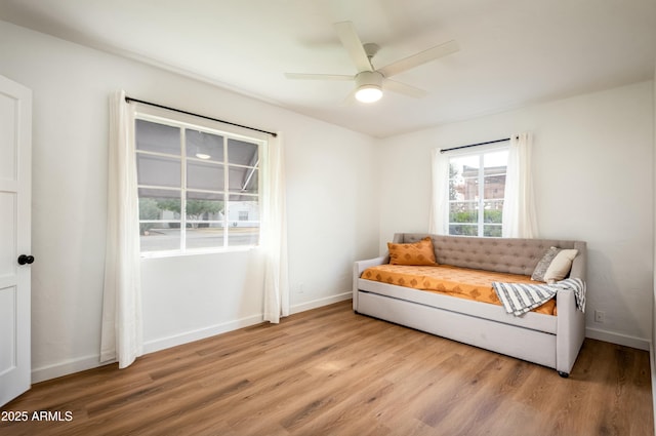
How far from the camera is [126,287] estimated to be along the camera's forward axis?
7.92ft

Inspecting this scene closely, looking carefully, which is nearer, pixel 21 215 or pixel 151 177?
pixel 21 215

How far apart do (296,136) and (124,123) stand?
6.24ft

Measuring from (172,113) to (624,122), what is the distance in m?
4.41

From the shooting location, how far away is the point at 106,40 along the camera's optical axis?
229 centimetres

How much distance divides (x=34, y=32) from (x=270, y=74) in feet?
5.62

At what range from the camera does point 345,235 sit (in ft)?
14.8

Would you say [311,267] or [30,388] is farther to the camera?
[311,267]

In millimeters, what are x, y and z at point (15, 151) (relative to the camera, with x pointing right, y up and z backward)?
(-2055, 439, -1973)

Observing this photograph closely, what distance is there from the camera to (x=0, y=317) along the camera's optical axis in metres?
1.87

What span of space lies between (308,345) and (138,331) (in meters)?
1.47

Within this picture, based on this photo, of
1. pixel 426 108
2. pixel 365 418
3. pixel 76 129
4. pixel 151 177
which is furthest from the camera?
pixel 426 108

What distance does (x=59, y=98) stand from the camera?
2.26m

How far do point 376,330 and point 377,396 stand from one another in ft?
4.04

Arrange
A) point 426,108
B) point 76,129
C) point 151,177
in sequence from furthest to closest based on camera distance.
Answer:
point 426,108
point 151,177
point 76,129

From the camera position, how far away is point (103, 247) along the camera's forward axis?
243 centimetres

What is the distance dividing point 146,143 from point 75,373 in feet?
6.39

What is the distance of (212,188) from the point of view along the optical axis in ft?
10.3

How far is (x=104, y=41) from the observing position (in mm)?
2307

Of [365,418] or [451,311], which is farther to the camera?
[451,311]

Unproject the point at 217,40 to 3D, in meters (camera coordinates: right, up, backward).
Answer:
(-0.84, 1.36, -2.30)

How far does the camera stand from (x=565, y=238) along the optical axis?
10.9 ft

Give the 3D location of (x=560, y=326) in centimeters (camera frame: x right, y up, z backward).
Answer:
(182, -85, -234)
